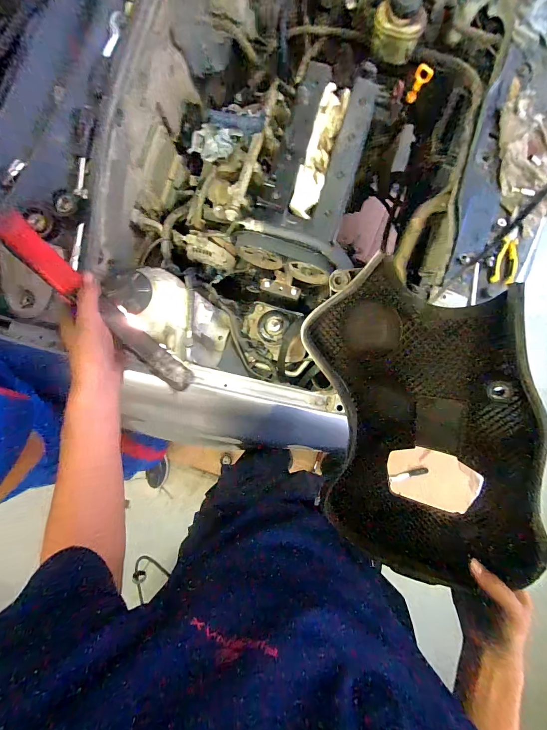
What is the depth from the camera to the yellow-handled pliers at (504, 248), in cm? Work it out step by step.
Edges: (512, 218), (510, 283)
Physical size across the line of sight: about 15.1 cm
Size in the image = sqrt((512 - 510)^2 + (283 - 218)^2) = 65 px
Focal length: about 310 px
Distance from the camera = focal length * physical size / size in the image = 310 * 15.1 / 65 = 72.0 cm
